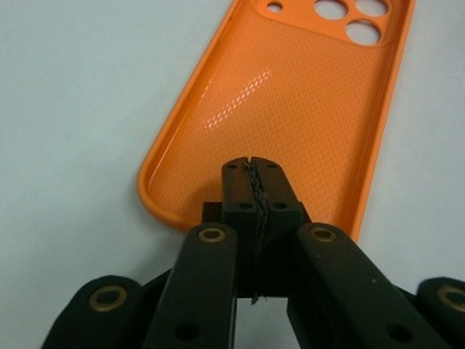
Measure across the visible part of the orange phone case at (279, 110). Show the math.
Real size ≈ 7.8 cm
Edge pixels: (184, 88), (380, 135)
Size in the image = √((380 - 184)² + (135 - 88)²) = 202 px
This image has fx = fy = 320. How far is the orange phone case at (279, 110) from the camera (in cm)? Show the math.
Distance from the camera = focal length × real size / size in the image = 320 × 7.8 / 202 = 12.4 cm
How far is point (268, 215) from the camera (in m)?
0.067
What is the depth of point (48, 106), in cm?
13.2
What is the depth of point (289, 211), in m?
0.067
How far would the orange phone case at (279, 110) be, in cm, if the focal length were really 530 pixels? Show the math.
Distance from the camera = focal length × real size / size in the image = 530 × 7.8 / 202 = 20.5 cm
